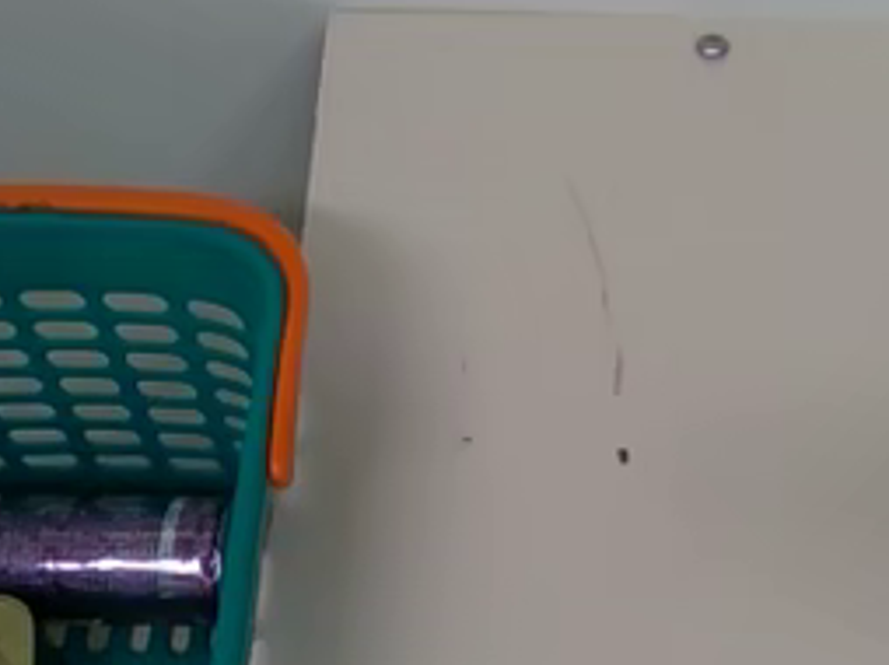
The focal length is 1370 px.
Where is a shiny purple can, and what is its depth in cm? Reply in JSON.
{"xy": [57, 551], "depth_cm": 57.8}
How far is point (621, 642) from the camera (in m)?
0.47
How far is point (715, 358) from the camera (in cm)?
52.7
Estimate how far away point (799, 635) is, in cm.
47.5
